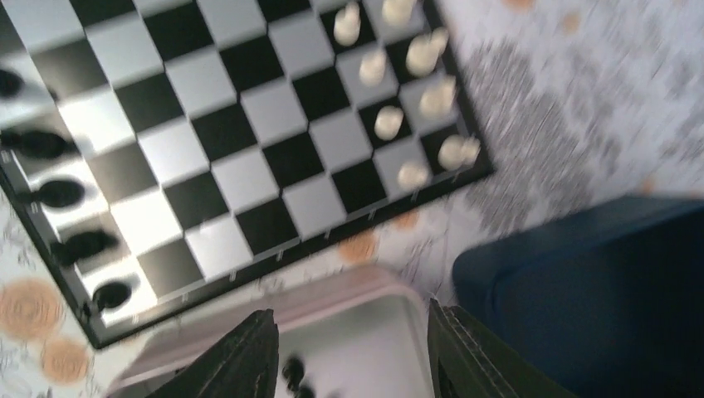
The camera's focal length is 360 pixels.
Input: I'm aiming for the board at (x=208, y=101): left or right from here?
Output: Left
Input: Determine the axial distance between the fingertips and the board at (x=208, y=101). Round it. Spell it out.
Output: Fourteen centimetres
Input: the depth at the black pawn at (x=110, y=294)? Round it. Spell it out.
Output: Twenty-one centimetres
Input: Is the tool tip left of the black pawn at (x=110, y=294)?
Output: No
